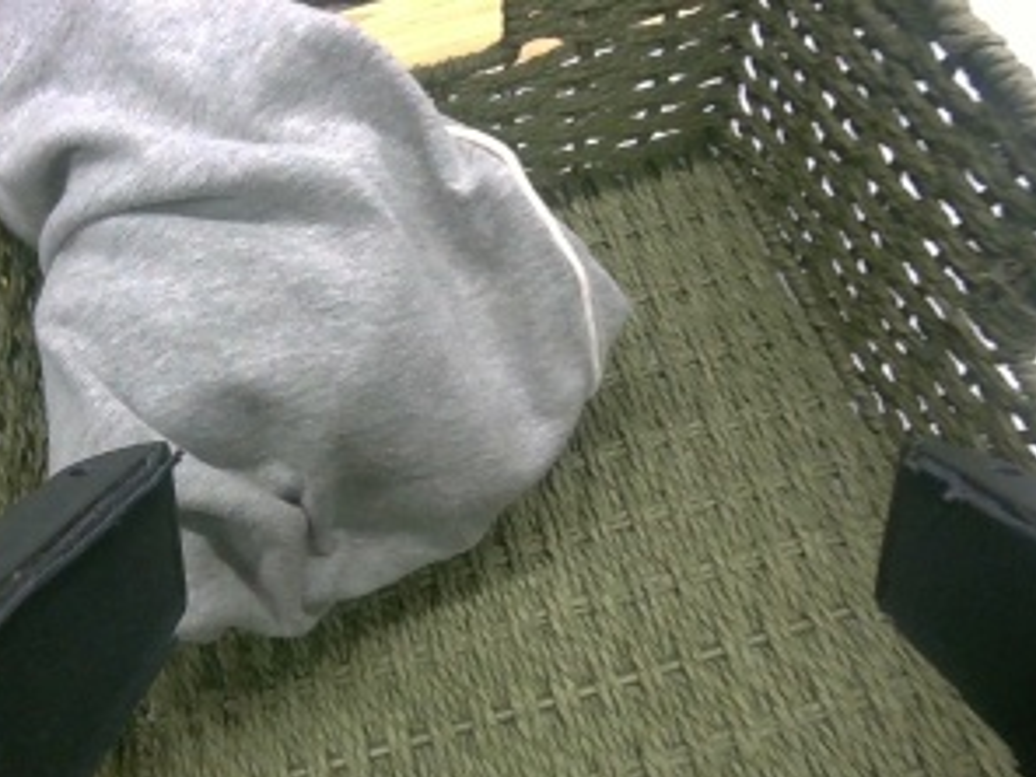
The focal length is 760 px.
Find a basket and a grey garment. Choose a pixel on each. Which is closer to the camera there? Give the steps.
Basket: pixel (845, 201), depth ≈ 23.0 cm
Grey garment: pixel (327, 309), depth ≈ 16.0 cm
Compare the depths: 16.0 < 23.0
Answer: grey garment
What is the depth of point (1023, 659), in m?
0.073
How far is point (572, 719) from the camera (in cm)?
21.7
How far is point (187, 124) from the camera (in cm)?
17.6
